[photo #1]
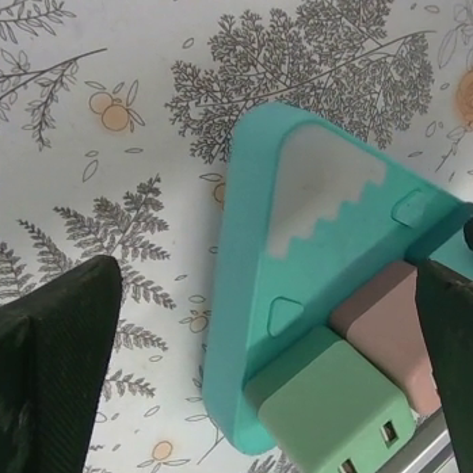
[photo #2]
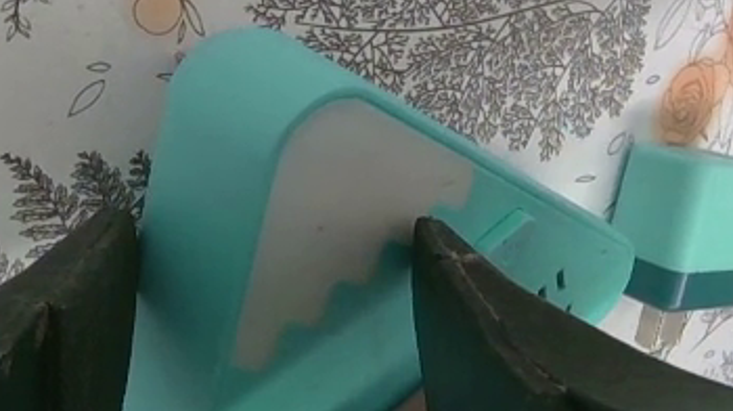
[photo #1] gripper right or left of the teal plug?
left
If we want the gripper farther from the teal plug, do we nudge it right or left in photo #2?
left
